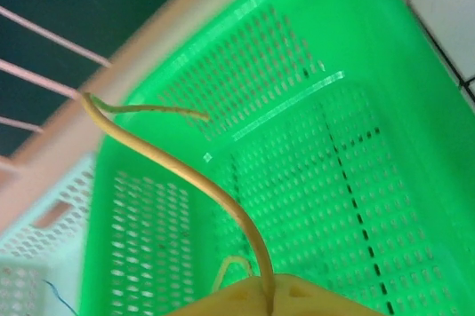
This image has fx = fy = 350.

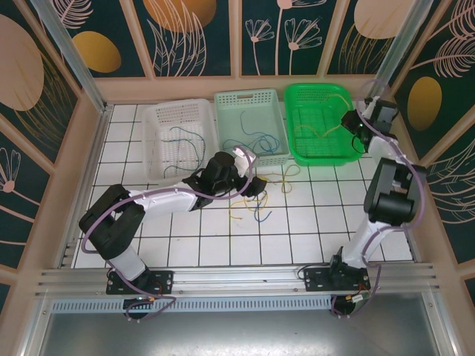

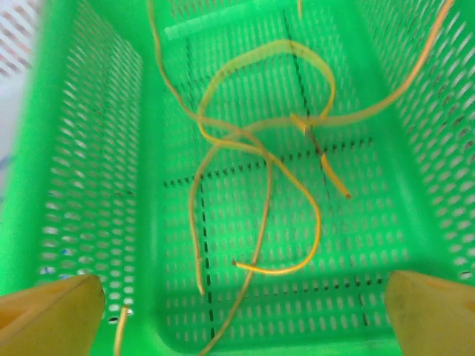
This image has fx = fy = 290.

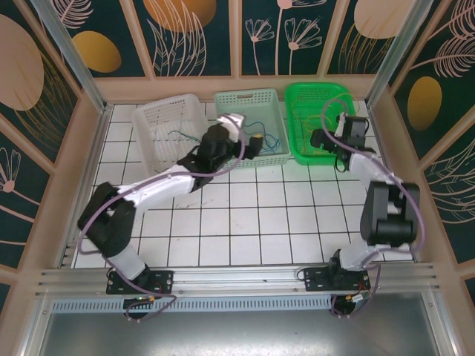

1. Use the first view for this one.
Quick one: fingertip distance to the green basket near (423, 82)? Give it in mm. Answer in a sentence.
The fingertips are 111 mm from the green basket near (423, 82).
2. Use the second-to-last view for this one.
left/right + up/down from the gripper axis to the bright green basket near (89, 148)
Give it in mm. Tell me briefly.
Just 106 mm left and 2 mm up.
